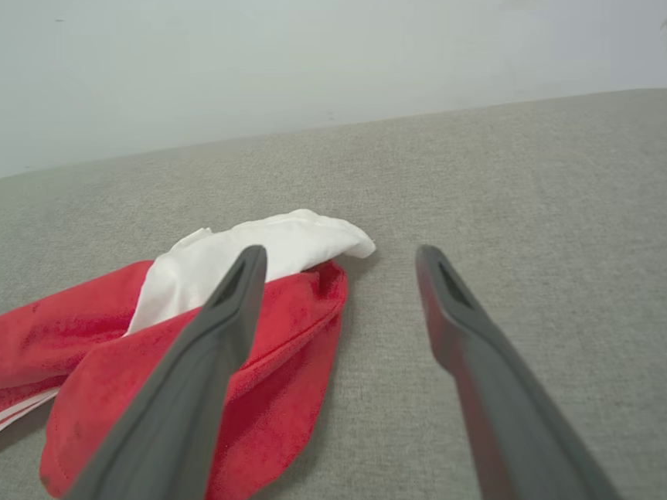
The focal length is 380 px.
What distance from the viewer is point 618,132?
1.037 feet

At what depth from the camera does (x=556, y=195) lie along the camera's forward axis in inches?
10.58

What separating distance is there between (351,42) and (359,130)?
19.0 centimetres

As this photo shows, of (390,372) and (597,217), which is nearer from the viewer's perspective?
(390,372)

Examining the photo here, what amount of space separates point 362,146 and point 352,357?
23.6cm

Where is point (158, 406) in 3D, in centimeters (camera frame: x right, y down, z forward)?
(-2.9, 2.6, 6.4)

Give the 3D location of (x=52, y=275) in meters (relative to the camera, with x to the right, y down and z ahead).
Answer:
(-0.237, 0.021, 0.316)

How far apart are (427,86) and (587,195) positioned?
1.166 feet

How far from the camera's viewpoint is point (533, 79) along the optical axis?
1.720 ft

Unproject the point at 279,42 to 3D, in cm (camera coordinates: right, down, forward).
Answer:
(-7.9, -30.2, 53.3)

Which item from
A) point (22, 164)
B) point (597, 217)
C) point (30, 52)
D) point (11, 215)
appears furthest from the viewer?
point (22, 164)

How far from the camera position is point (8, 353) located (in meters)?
0.191

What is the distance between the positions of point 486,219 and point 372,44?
37.7cm

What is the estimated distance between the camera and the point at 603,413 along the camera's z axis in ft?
0.557

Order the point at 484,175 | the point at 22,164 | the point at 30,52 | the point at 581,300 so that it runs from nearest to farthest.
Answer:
the point at 581,300 < the point at 484,175 < the point at 30,52 < the point at 22,164

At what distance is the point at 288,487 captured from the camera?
177 mm

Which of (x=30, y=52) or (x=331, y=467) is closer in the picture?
(x=331, y=467)

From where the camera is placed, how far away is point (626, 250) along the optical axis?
0.225 metres

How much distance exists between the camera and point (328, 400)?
19.7cm

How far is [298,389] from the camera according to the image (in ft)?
0.601

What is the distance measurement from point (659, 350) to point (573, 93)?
0.482 meters

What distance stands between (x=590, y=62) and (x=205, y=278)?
58.5 cm

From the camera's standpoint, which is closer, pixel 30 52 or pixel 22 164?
pixel 30 52
